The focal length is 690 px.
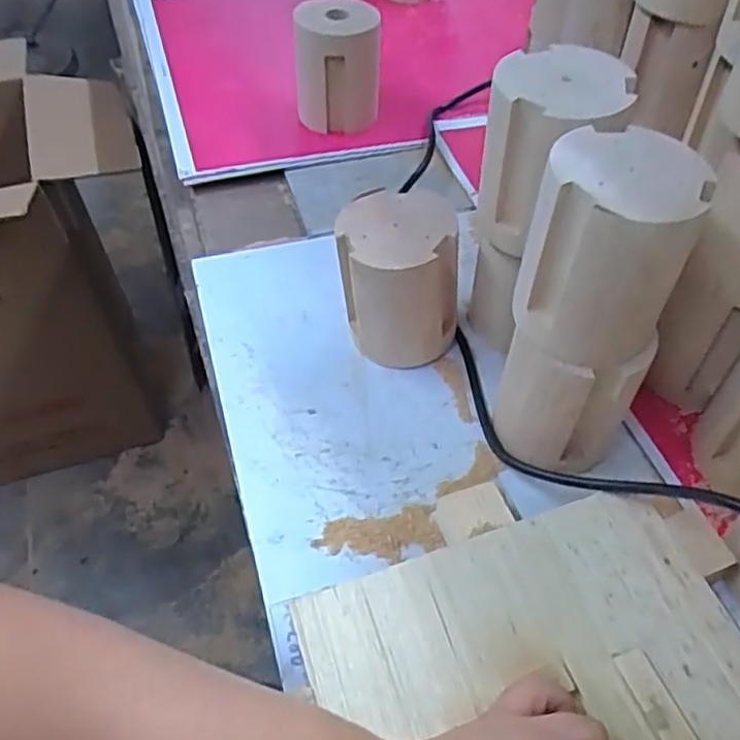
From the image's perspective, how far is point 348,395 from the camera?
1.572ft

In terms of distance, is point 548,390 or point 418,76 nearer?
point 548,390

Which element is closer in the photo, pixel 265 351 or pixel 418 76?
pixel 265 351

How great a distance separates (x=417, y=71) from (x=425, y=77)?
1.8 cm

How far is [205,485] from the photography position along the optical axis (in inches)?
46.59

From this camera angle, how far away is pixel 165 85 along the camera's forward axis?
769 mm

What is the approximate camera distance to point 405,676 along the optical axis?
32.9 centimetres

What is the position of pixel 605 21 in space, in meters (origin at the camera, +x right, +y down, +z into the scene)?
(0.179, -0.265, 0.509)

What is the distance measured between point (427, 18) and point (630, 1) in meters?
0.447

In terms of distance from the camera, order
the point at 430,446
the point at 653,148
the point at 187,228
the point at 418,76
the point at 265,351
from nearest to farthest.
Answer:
1. the point at 653,148
2. the point at 430,446
3. the point at 265,351
4. the point at 187,228
5. the point at 418,76

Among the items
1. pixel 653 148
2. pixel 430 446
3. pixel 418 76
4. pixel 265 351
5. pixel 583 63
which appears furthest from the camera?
pixel 418 76

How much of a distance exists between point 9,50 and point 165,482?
70.8 centimetres

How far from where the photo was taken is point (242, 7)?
0.886m

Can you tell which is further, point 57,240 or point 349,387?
point 57,240

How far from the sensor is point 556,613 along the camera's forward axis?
351mm

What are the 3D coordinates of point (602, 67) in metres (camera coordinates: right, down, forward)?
(0.130, -0.169, 0.374)

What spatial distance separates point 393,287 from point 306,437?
114 millimetres

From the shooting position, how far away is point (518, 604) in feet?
1.163

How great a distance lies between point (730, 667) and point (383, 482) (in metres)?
0.209

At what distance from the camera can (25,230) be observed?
2.876ft

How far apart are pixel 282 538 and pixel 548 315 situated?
20.0 centimetres

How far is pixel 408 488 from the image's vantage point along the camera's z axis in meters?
0.429

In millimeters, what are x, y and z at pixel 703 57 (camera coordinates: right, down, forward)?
(219, -206, 438)
